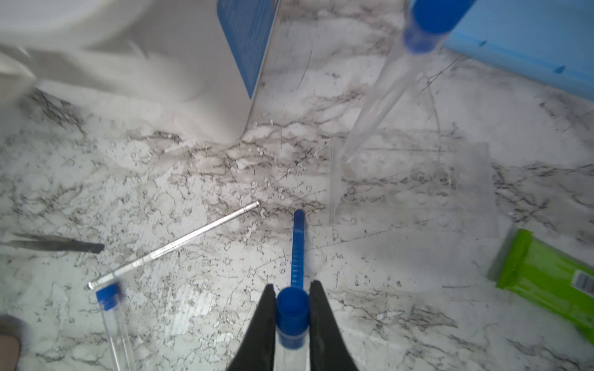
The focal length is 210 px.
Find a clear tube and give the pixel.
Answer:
(291,313)

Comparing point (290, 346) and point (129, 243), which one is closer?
point (290, 346)

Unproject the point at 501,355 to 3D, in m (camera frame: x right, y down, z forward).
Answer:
(0.180, 0.140, 0.175)

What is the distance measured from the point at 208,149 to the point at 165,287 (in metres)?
0.142

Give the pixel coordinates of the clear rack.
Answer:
(418, 192)

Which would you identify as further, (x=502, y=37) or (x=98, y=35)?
(x=502, y=37)

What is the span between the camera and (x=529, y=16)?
0.743 feet

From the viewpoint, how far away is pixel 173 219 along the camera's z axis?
0.741 ft

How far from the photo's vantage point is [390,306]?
0.190m

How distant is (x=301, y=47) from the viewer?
0.252 meters

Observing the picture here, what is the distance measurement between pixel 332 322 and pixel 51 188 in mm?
348

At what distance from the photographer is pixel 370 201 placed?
0.686ft

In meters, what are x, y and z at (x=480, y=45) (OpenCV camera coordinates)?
(0.207, -0.134, 0.223)

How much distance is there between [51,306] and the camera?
0.220 m

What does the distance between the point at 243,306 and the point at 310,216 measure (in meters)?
0.105

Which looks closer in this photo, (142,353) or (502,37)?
(142,353)

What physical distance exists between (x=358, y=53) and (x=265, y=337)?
10.64 inches

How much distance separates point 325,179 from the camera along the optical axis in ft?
0.715

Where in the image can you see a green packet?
[546, 276]

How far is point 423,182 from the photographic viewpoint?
208 millimetres
